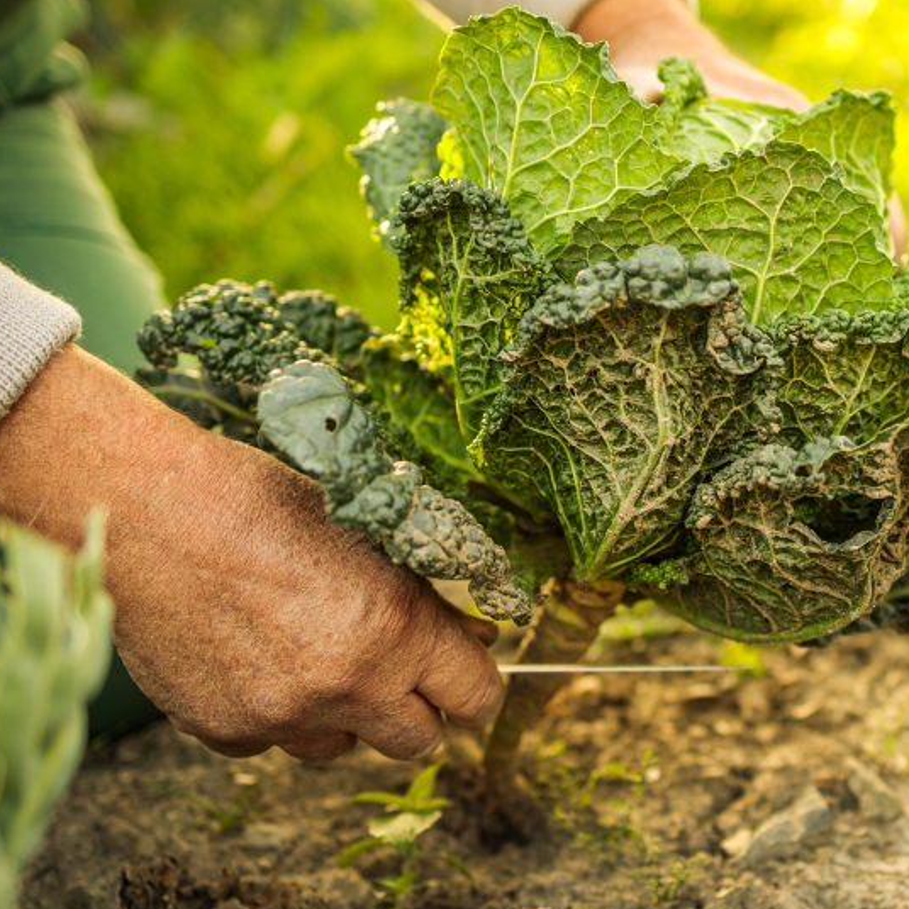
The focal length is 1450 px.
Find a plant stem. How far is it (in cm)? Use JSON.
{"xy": [548, 646], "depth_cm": 58.0}
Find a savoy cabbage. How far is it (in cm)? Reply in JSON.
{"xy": [650, 355], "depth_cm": 48.0}
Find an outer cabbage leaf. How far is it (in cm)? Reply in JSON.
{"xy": [828, 526], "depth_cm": 51.4}
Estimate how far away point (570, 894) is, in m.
0.579
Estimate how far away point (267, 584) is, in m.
0.497
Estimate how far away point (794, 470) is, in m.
0.481
